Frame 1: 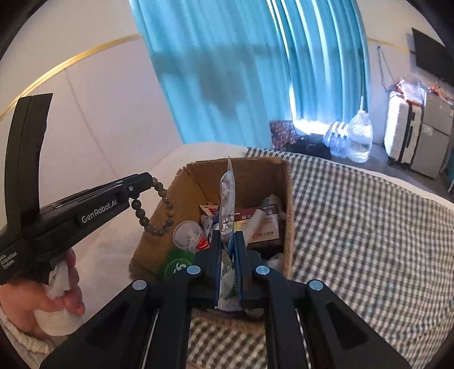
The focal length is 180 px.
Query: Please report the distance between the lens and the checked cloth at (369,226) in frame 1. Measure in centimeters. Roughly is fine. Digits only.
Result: 28
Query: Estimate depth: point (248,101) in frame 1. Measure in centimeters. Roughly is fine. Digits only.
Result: 113
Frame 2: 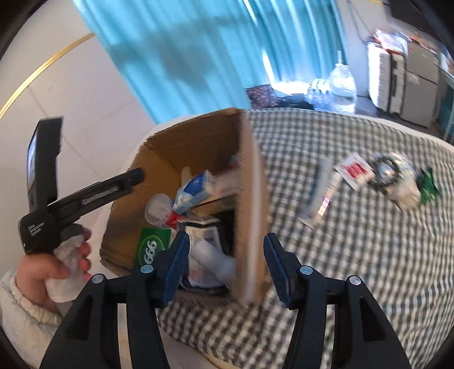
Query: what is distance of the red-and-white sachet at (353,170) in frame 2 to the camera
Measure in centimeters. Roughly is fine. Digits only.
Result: 27
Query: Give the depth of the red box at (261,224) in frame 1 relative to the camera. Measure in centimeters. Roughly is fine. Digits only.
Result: 29
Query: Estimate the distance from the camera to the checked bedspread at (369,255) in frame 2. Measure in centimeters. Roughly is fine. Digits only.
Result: 19
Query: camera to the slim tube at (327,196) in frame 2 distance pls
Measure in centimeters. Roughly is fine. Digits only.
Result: 27
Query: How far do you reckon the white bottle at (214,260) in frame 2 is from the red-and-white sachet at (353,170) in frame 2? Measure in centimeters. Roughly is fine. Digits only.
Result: 29
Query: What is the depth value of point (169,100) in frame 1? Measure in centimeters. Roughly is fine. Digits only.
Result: 74
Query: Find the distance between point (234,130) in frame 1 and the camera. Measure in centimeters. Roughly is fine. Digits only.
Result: 105
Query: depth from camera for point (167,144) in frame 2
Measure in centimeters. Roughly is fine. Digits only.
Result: 34
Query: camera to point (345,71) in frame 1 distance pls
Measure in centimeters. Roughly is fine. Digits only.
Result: 116
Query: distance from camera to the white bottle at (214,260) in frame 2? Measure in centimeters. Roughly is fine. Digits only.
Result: 23
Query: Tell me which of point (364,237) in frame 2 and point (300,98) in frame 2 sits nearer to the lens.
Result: point (364,237) in frame 2
